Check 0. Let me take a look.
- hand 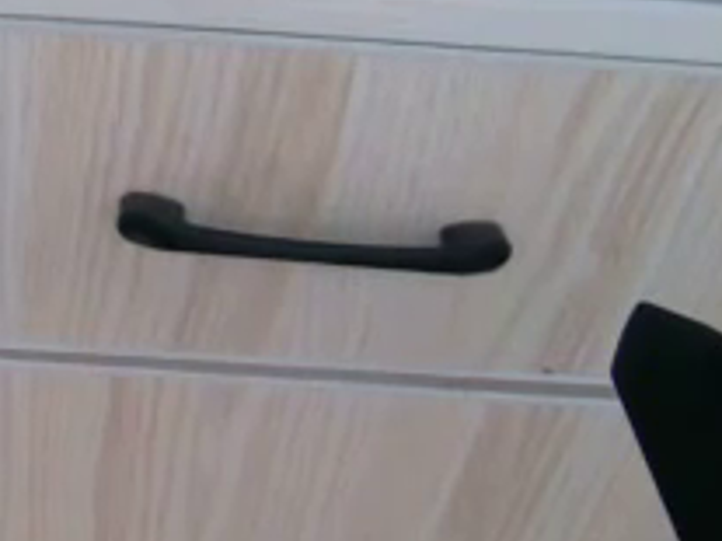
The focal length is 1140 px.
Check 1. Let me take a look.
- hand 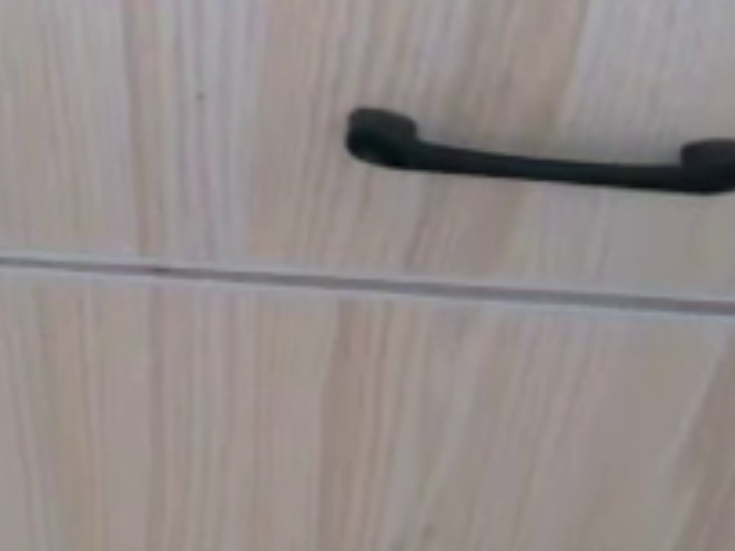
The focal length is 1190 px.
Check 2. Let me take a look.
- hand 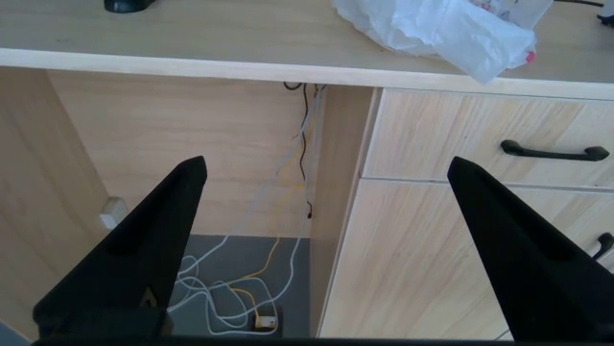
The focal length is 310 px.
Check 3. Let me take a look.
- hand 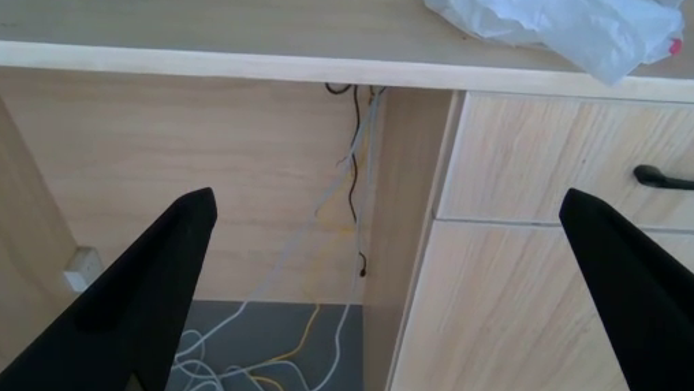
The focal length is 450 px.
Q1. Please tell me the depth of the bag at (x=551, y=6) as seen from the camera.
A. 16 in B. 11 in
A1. B

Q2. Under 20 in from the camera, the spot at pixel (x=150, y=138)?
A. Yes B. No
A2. B

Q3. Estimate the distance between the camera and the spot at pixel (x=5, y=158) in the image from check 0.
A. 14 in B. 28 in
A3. A

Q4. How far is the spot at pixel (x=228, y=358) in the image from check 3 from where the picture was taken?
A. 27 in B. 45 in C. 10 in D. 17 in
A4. B

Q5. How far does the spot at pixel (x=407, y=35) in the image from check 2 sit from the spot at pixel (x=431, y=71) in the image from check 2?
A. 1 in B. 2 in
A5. B

